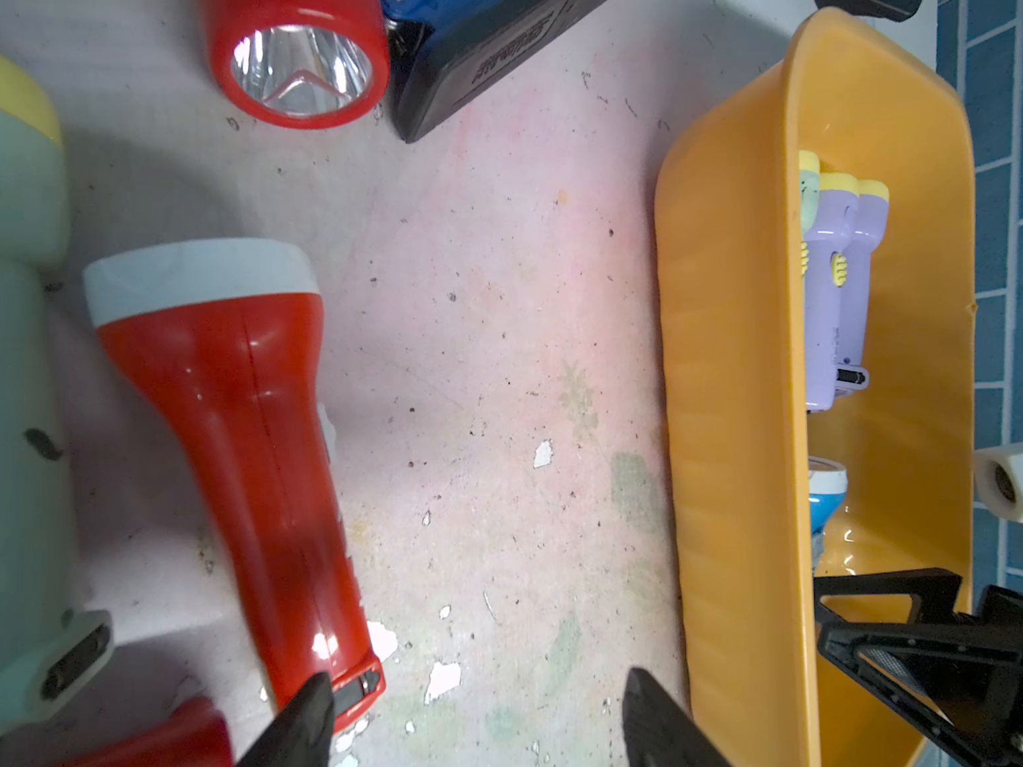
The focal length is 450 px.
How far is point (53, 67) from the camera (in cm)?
11.0
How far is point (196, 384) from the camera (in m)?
0.095
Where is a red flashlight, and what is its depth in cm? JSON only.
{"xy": [300, 58], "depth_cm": 11.1}
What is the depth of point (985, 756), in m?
0.181
